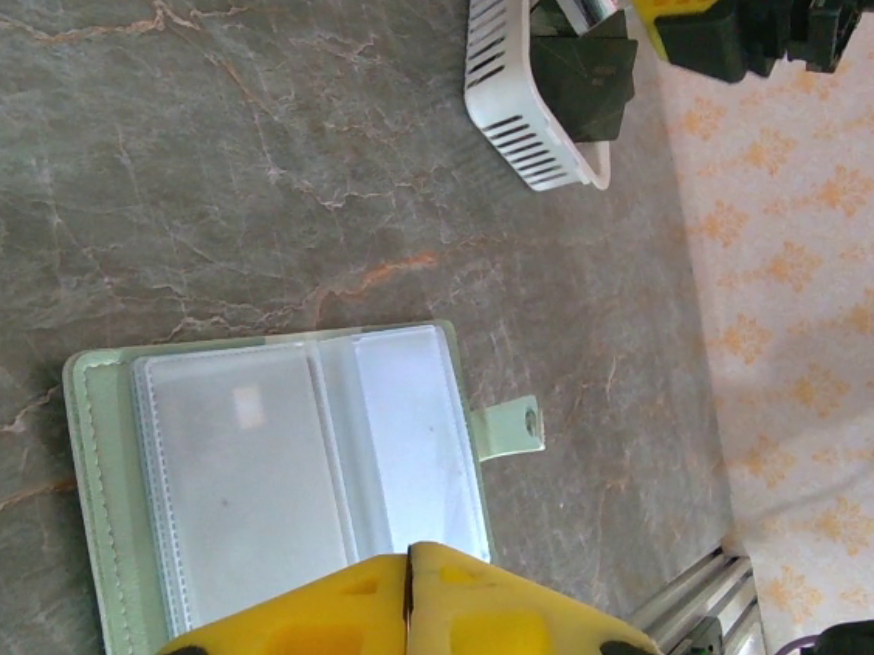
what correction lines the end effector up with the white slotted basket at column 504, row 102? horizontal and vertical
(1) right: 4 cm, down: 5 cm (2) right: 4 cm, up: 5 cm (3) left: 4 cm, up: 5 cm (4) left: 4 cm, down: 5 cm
2

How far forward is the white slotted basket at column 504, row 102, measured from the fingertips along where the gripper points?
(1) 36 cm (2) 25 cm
2

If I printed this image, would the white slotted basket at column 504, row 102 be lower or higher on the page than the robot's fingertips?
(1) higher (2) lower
1

